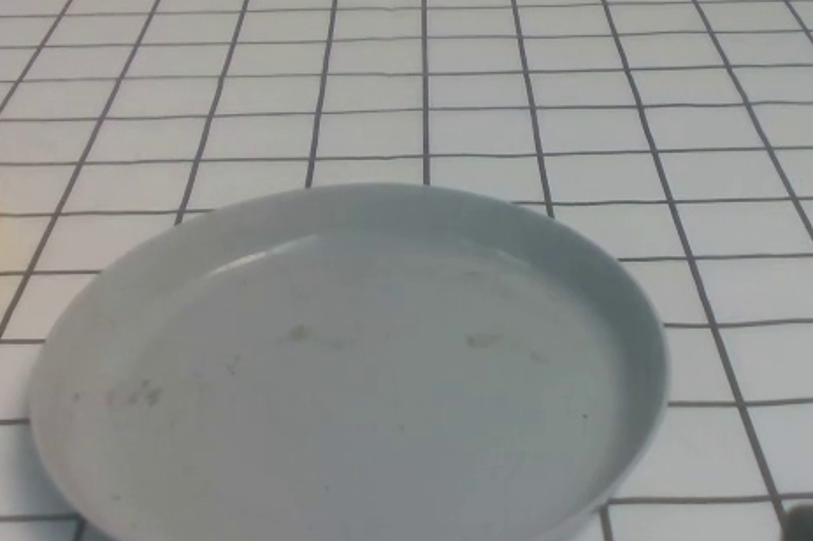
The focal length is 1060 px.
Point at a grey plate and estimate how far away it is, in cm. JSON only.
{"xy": [341, 387], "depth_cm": 34.2}
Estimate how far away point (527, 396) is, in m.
0.337
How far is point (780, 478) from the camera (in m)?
0.315
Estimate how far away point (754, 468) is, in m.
0.318
